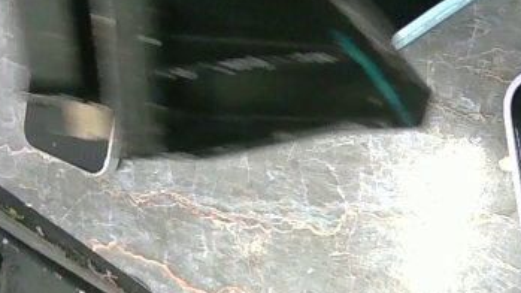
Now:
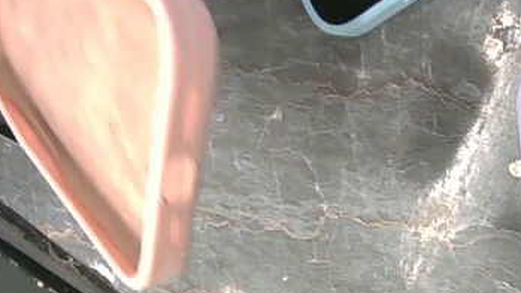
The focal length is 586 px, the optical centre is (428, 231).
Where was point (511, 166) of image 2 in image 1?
[500, 162]
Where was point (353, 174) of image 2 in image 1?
[369, 176]
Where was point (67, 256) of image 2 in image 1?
[106, 270]
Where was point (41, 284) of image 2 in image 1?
out of view
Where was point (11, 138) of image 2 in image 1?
[64, 163]
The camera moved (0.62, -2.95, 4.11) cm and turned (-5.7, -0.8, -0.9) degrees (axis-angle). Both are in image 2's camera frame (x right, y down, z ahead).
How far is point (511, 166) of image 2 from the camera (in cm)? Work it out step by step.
Same point in image 1: (500, 162)
Lens distortion: small
With the camera's turn undone = (500, 162) rotated by (5.7, 0.8, 0.9) degrees = (511, 103)
Disparity in y = 103 - 166 = -63 px
Pixels from centre = 103 - 231 = -128 px
Depth = (focal length · move down - pixels from centre · move ahead) / disparity = (586 · (-2.95) - (-128) · 4.11) / (-63) = (-1728.7 - (-526.08)) / (-63) = -1202.62 / (-63) = 19.1 cm
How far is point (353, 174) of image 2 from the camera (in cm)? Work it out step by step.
Same point in image 1: (369, 176)
Lens distortion: small
With the camera's turn undone = (369, 176) rotated by (5.7, 0.8, 0.9) degrees = (378, 116)
Disparity in y = 116 - 174 = -58 px
Pixels from centre = 116 - 231 = -115 px
Depth = (focal length · move down - pixels from centre · move ahead) / disparity = (586 · (-2.95) - (-115) · 4.11) / (-58) = (-1728.7 - (-472.65)) / (-58) = -1256.05 / (-58) = 21.7 cm
